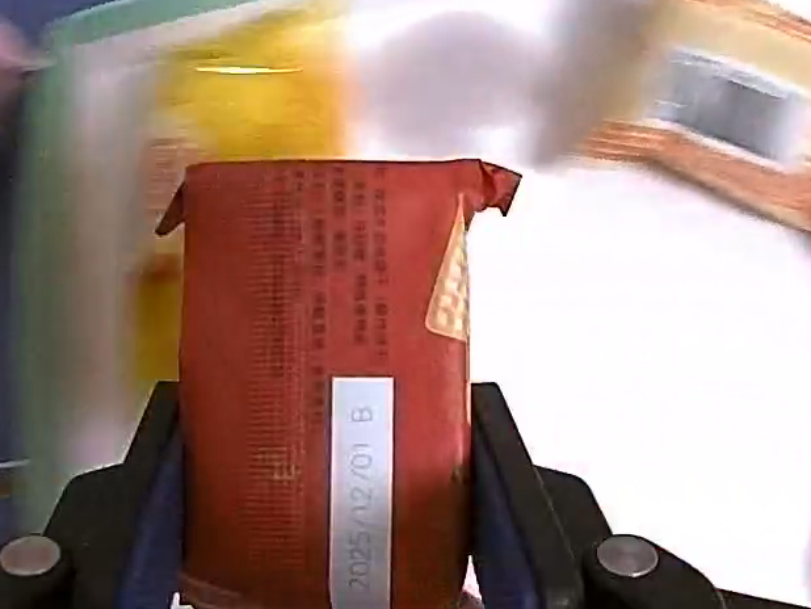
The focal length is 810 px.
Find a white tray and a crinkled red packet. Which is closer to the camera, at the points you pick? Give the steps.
White tray: at (685, 353), depth ≈ 18.8 cm
Crinkled red packet: at (328, 276), depth ≈ 10.8 cm
Compare the depths: 10.8 < 18.8
Closer to the camera: crinkled red packet
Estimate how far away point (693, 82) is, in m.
0.177
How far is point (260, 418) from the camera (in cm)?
10.5
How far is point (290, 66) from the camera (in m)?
0.202
